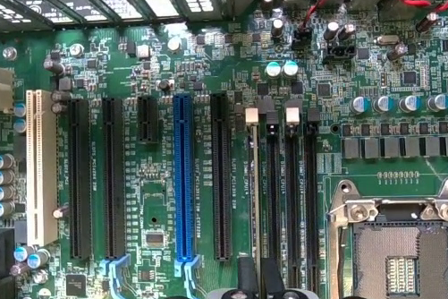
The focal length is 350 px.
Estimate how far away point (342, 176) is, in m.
0.192
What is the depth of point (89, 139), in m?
0.205
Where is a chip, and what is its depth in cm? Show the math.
Location: (76, 281)
Endpoints: (76, 274), (76, 296)
Apparent size = 296 - 274 = 22 px
Real size: about 1.3 cm
Distance = focal length * real size / apparent size = 350 * 1.3 / 22 = 20.7 cm
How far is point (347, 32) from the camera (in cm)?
18.4
